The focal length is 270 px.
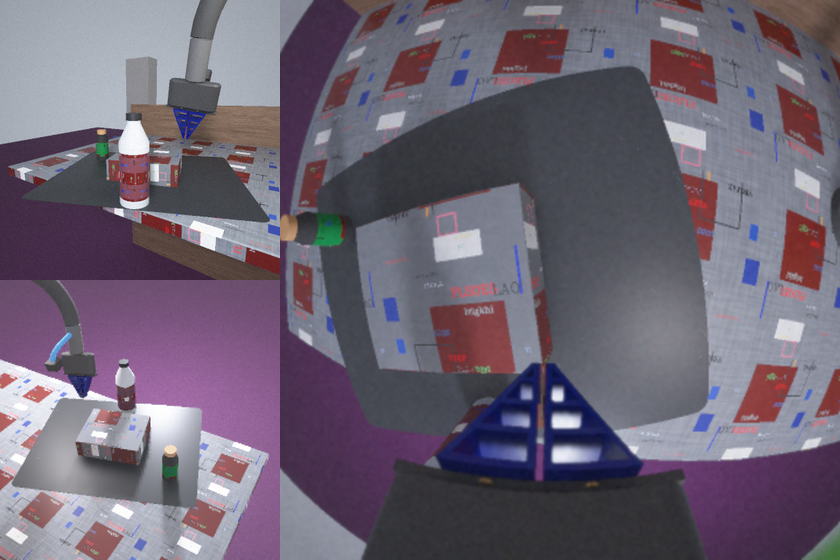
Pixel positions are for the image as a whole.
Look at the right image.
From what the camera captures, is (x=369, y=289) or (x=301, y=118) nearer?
(x=369, y=289)

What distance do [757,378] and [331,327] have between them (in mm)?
589

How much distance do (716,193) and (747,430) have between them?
293mm

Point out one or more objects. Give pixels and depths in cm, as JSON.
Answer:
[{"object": "box", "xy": [457, 285], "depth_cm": 20.4}, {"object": "bottle", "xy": [316, 229], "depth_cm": 21.2}]

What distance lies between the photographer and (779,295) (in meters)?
0.227

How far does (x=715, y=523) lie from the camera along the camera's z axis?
105.7 cm

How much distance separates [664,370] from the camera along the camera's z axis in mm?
248

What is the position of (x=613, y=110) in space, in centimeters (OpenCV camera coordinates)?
(5.6, -17.2, 22.8)

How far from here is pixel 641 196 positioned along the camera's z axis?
0.771ft

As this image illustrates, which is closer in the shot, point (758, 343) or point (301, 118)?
point (758, 343)

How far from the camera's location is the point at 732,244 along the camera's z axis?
22.9 cm

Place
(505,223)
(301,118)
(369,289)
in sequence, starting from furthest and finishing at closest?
(301,118) > (369,289) > (505,223)

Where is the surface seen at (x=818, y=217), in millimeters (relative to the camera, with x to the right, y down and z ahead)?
(321, -75, 210)

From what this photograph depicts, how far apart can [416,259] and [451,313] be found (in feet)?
0.187

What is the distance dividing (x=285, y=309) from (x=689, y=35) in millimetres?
2621

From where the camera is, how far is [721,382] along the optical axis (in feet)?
0.797

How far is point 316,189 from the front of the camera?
27.9cm

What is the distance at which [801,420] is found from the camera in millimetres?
233
